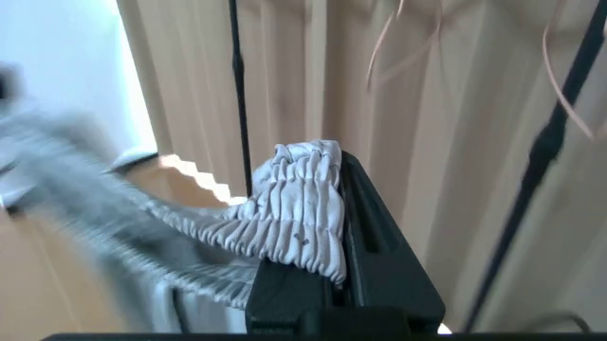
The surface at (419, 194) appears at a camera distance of 79.1 cm.
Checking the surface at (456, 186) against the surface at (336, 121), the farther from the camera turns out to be the surface at (336, 121).
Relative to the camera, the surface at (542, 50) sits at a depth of 50.7 cm.
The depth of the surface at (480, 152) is 64.6 cm.
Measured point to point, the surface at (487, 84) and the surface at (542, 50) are 9.7 cm apart.
